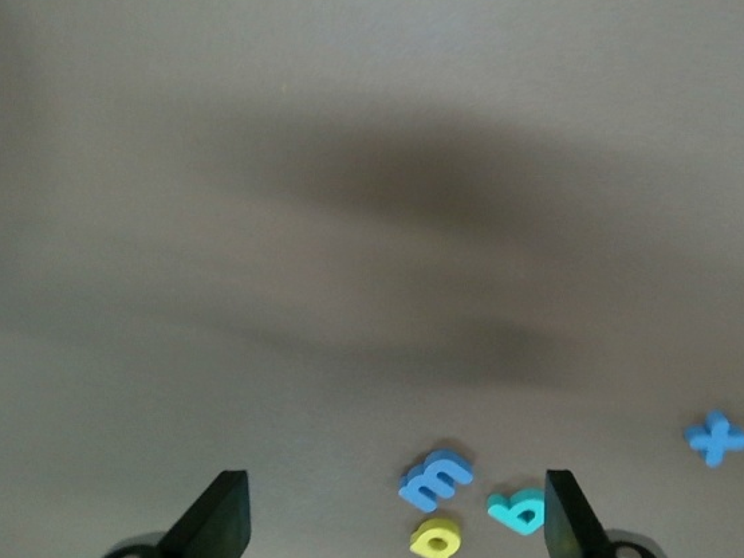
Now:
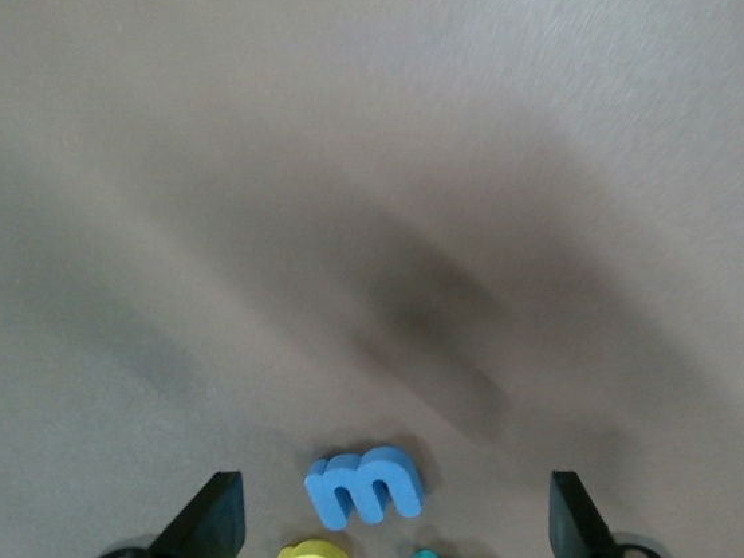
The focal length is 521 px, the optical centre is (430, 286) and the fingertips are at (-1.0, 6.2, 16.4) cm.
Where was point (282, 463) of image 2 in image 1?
[382, 489]
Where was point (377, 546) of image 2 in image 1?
[463, 506]
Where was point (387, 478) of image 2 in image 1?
[444, 469]
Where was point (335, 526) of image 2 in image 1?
[431, 508]
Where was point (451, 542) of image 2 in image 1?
[503, 483]
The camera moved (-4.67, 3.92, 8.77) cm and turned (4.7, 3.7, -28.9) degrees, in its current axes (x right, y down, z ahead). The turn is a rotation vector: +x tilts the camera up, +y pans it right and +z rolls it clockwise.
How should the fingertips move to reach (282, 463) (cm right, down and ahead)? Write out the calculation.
Same point in image 1: (382, 489)
Lens distortion: small
Without the rotation = (382, 489) rotated by (-4.7, -3.7, 28.9) degrees = (239, 481)
Shift in x = 239 - 282 = -43 px
Pixels from centre = 239 - 430 = -191 px
Depth = (focal length * move right - pixels from centre * move ahead) / shift = (521 * (-4.67) - (-191) * 8.77) / (-43) = (-2433.07 - (-1675.07)) / (-43) = -758 / (-43) = 17.6 cm
Right of the camera = (x - centre x) * depth / focal length = (282 - 430) * 17.6 / 521 = -5.0 cm
Down from the camera = (y - centre y) * depth / focal length = (463 - 286) * 17.6 / 521 = 6.0 cm
Offset = (right, down, depth) - fingertips = (-5.0, 6.0, 17.6) - (-1.0, 6.2, 16.4) = (-4.0, -0.2, 1.2) cm
Would closing now pinch that exact spot? maybe
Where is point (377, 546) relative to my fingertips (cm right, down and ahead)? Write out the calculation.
Same point in image 1: (463, 506)
Lens distortion: small
Without the rotation = (463, 506) rotated by (-4.7, -3.7, 28.9) degrees = (305, 537)
Shift in x = 305 - 377 = -72 px
Pixels from centre = 305 - 430 = -125 px
Depth = (focal length * move right - pixels from centre * move ahead) / shift = (521 * (-4.67) - (-125) * 8.77) / (-72) = (-2433.07 - (-1096.25)) / (-72) = -1336.82 / (-72) = 18.6 cm
Right of the camera = (x - centre x) * depth / focal length = (377 - 430) * 18.6 / 521 = -1.9 cm
Down from the camera = (y - centre y) * depth / focal length = (546 - 286) * 18.6 / 521 = 9.3 cm
Offset = (right, down, depth) - fingertips = (-1.9, 9.3, 18.6) - (-1.0, 6.2, 16.4) = (-0.9, 3.1, 2.2) cm
Would closing now pinch that exact spot? no
